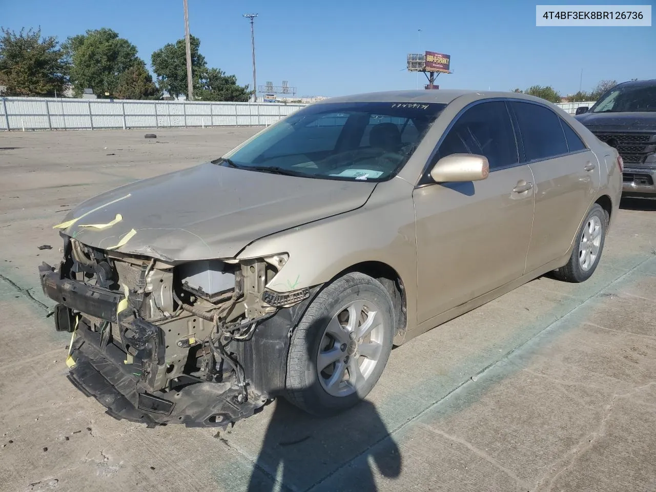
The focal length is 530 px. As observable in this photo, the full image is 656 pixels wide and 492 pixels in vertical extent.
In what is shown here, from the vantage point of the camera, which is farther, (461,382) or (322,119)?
(322,119)

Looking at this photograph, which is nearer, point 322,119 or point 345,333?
point 345,333

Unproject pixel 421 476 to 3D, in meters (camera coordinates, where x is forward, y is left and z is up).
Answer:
(2.52, -0.44, -1.10)

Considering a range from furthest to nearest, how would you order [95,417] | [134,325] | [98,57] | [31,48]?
[98,57], [31,48], [95,417], [134,325]

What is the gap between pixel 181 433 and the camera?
2.84m

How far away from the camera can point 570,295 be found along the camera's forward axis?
191 inches

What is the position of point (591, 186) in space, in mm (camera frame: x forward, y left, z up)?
(4730, -2367, 536)

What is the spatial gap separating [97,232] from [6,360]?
158 centimetres

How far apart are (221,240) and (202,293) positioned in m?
0.35

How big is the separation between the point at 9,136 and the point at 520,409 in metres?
28.3

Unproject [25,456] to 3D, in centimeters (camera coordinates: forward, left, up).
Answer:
(265, 152, -106)

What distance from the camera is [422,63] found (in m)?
69.9

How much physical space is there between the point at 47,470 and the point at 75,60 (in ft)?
275

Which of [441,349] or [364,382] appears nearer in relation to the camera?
[364,382]

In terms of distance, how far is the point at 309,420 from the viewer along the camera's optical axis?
2941 mm

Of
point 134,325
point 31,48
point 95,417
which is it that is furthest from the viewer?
point 31,48

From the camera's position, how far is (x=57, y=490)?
2408 mm

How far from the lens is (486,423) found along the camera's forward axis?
2.93 metres

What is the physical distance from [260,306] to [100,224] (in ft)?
3.29

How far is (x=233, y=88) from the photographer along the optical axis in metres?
68.4

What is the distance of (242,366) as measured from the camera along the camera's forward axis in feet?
8.79

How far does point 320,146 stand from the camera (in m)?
3.80

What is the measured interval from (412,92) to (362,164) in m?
1.02
